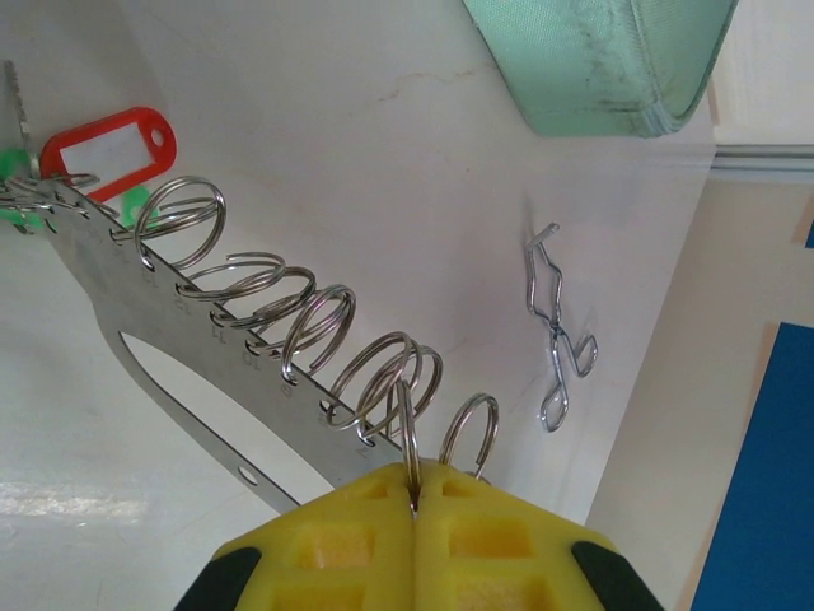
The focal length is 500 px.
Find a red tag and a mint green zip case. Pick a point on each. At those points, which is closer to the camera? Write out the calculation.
Red tag: pixel (129, 147), depth ~ 16.6 cm
Mint green zip case: pixel (589, 66), depth ~ 26.1 cm
Compare the depths: 16.6 < 26.1
Answer: red tag
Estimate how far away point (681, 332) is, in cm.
71.8
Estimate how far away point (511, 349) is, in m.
0.389
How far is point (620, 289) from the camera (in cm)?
53.6
